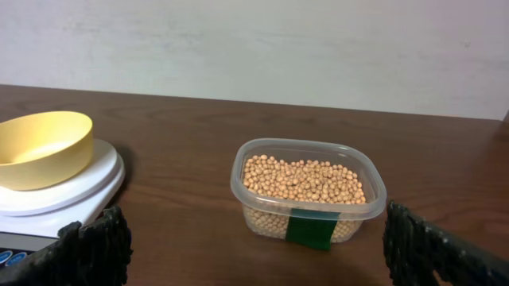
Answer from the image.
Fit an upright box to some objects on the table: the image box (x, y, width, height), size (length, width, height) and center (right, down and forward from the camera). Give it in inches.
clear plastic container: [231, 138, 156, 104]; [6.2, 4.6, 2.8]; [2.2, 2.4, 12.0] in

